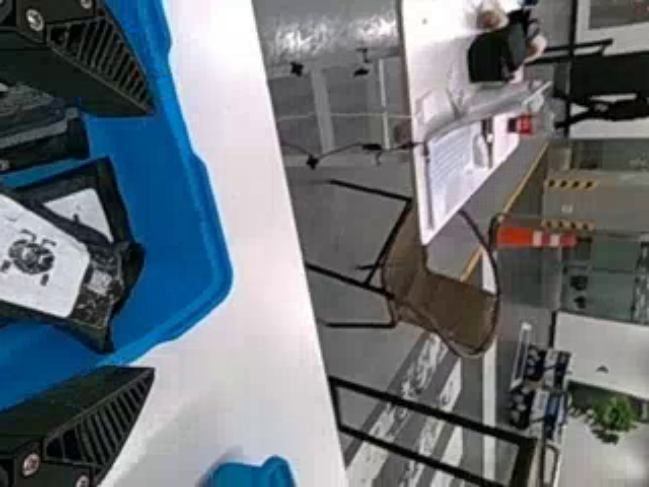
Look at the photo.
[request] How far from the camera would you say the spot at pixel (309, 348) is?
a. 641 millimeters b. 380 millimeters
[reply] a
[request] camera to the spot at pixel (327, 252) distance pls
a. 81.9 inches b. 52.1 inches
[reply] a
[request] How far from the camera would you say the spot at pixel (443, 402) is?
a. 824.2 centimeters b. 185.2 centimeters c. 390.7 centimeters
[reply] c
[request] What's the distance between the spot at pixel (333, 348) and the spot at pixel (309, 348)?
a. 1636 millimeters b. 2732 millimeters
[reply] a
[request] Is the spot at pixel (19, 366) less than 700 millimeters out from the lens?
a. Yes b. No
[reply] a
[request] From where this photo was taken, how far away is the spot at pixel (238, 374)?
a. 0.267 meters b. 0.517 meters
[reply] b
